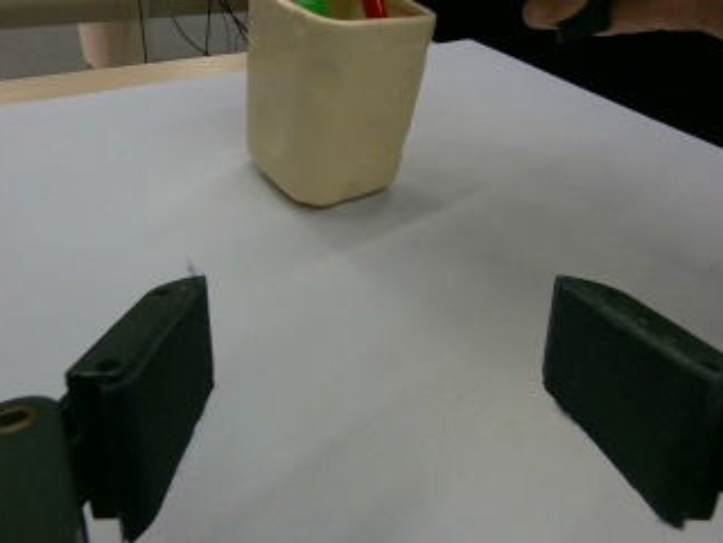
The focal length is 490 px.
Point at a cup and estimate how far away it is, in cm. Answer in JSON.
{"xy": [335, 96], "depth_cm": 25.1}
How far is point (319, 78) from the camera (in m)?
0.246
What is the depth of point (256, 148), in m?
0.313
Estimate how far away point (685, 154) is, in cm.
45.9
